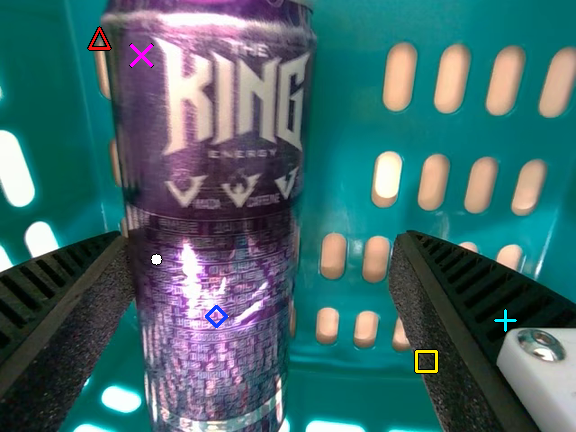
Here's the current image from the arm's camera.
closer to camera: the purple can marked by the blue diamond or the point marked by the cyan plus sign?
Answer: the point marked by the cyan plus sign
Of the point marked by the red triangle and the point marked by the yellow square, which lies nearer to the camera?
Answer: the point marked by the yellow square
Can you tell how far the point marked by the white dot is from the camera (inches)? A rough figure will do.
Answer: 4 inches
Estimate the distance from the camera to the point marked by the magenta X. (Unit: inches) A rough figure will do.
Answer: 3 inches
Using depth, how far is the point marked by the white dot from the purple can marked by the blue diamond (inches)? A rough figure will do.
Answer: 1 inch
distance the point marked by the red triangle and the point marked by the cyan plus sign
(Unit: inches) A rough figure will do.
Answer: 6 inches
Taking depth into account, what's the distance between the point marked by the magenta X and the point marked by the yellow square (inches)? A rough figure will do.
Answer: 4 inches
